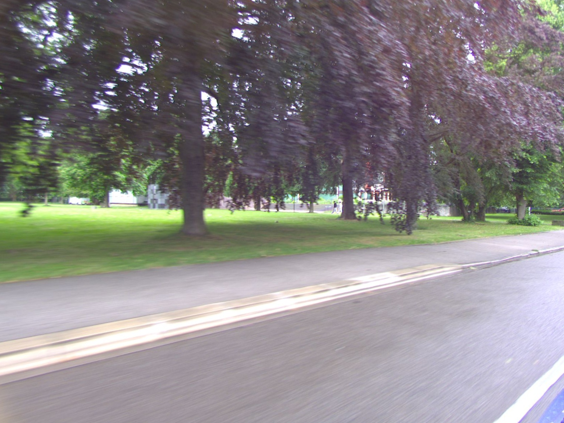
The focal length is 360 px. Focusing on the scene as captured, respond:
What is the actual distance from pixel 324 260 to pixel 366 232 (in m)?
8.39

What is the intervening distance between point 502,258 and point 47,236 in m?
15.4

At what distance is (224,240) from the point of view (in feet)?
37.5

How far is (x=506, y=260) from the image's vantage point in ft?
34.9

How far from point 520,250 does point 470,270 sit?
18.9ft

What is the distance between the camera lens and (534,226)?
83.1 feet

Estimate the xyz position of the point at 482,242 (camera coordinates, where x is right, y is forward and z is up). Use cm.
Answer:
(858, 1506, -126)

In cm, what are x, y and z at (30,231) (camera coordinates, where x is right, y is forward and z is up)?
(-996, 1439, -77)

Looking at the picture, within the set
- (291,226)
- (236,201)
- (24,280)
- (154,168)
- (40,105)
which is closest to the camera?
(24,280)

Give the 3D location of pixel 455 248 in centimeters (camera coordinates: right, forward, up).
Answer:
(624, 1267, -126)

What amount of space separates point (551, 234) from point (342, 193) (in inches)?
544

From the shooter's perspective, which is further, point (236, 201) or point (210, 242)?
point (236, 201)

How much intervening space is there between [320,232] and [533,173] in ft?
68.3

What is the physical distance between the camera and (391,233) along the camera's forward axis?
15.7 metres

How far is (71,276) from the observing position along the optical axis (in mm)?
6262

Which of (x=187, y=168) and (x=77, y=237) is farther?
(x=77, y=237)

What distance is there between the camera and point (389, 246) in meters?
12.0

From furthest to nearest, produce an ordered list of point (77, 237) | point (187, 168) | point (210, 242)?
1. point (77, 237)
2. point (187, 168)
3. point (210, 242)

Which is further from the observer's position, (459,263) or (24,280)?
(459,263)

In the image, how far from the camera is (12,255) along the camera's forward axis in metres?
8.38

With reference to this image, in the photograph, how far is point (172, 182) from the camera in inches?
621

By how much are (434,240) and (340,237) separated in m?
4.15

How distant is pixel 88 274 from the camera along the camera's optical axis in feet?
21.0
